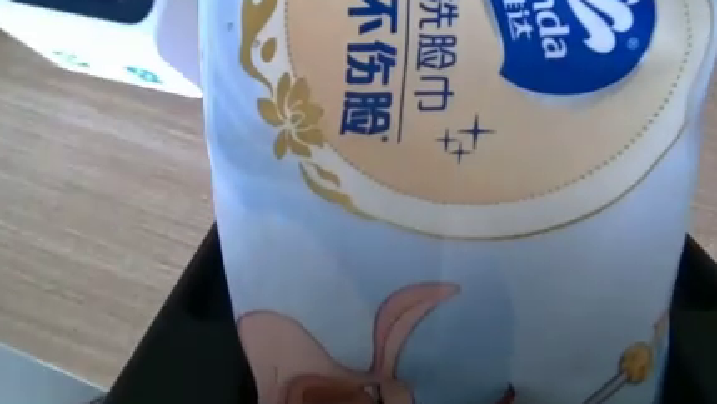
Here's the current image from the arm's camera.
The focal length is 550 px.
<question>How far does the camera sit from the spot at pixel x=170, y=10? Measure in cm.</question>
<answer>24.4 centimeters</answer>
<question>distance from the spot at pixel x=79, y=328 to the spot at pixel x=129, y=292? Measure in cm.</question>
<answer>3.4 centimeters</answer>
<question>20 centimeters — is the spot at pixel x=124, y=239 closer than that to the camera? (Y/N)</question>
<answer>N</answer>
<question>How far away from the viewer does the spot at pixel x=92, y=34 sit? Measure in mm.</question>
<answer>249 millimeters</answer>
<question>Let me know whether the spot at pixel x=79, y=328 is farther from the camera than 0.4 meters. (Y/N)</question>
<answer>N</answer>
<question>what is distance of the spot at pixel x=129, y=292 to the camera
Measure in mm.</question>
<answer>292 millimeters</answer>
